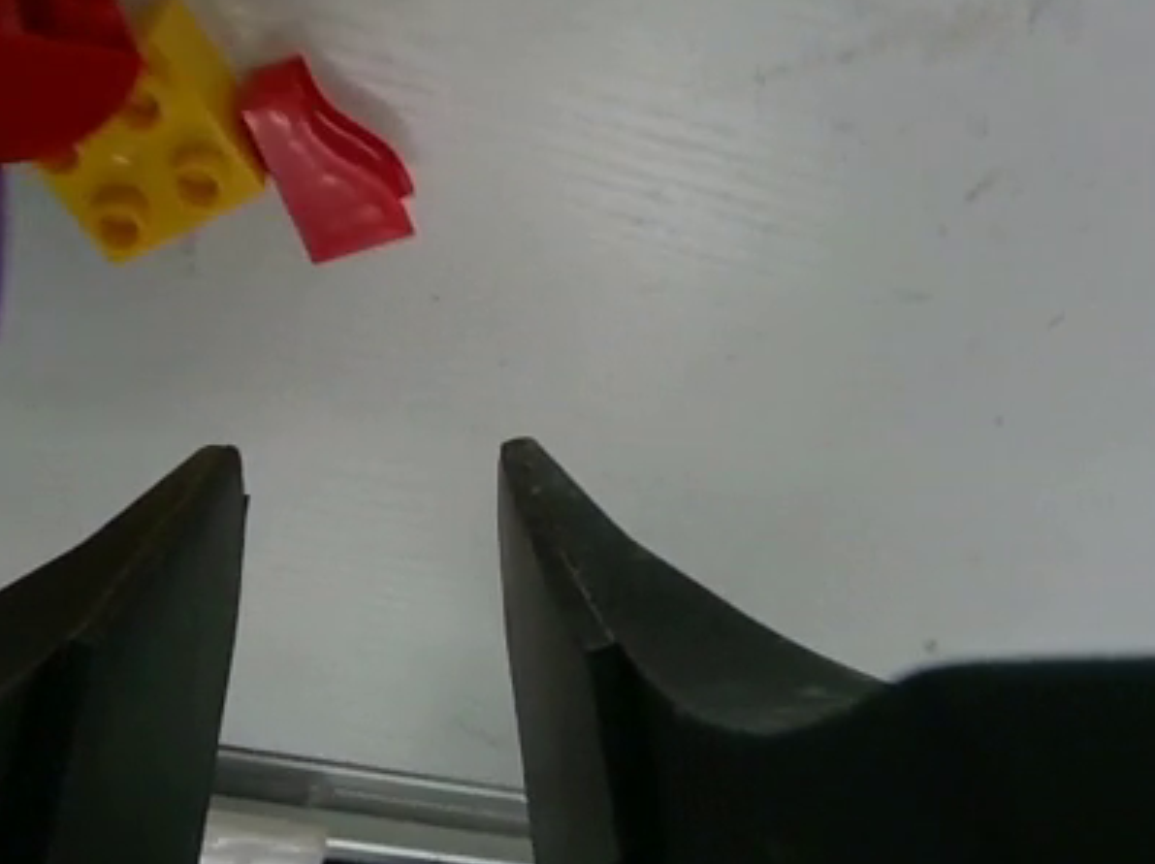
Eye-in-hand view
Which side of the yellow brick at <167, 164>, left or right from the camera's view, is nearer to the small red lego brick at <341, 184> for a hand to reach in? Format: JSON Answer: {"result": "right"}
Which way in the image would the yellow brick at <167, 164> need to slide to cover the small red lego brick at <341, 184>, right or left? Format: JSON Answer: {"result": "right"}
